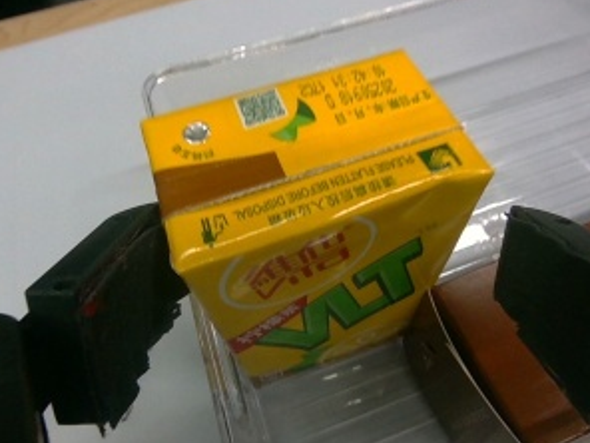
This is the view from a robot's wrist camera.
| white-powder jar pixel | Not in this picture. |
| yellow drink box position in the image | x=317, y=216 |
